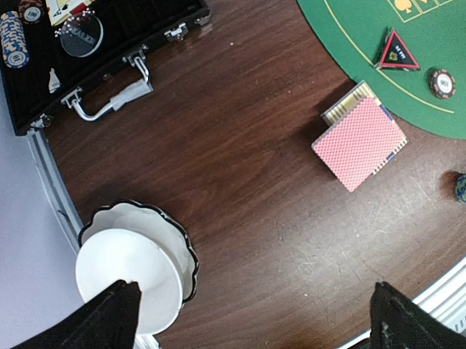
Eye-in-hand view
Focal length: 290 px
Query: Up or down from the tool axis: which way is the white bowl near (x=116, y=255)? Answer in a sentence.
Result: Move down.
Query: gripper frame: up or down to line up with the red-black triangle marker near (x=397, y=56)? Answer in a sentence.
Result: The gripper should go up.
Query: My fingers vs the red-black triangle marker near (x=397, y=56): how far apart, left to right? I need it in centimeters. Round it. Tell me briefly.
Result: Roughly 19 cm right.
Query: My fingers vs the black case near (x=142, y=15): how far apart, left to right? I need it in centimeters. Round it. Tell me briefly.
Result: Roughly 14 cm left.
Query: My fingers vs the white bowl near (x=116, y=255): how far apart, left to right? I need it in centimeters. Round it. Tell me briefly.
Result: Roughly 13 cm left.
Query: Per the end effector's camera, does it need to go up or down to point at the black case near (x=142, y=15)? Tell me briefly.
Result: Up, as the camera sees it.
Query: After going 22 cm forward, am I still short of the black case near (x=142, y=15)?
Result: yes
